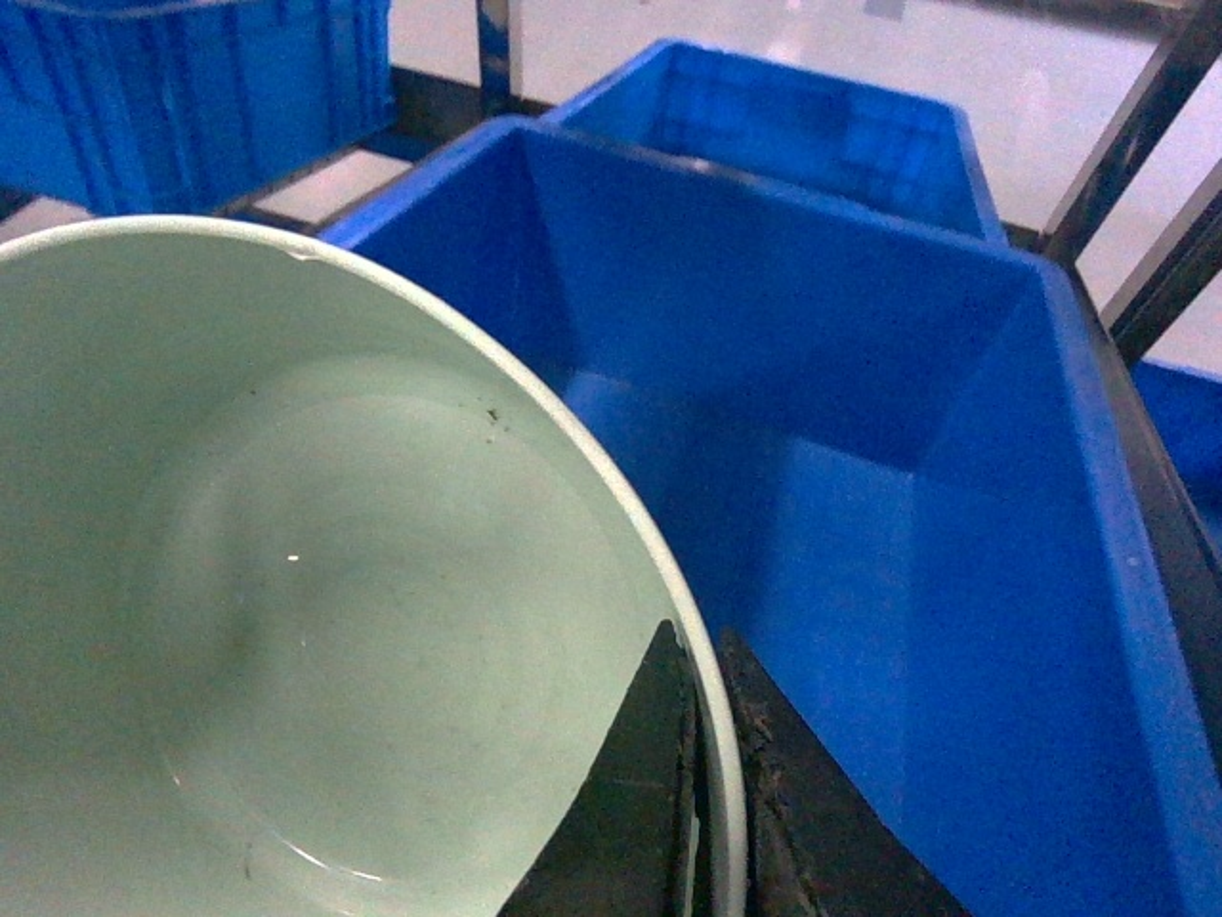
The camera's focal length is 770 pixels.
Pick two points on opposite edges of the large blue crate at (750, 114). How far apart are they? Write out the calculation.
Physical size ~ 32.7 cm
Edge pixels: (609, 76), (981, 176)
Apparent size = sqrt((981 - 609)**2 + (176 - 76)**2) = 385 px
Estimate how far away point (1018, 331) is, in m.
0.432
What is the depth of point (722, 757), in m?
0.077
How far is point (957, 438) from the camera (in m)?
0.473
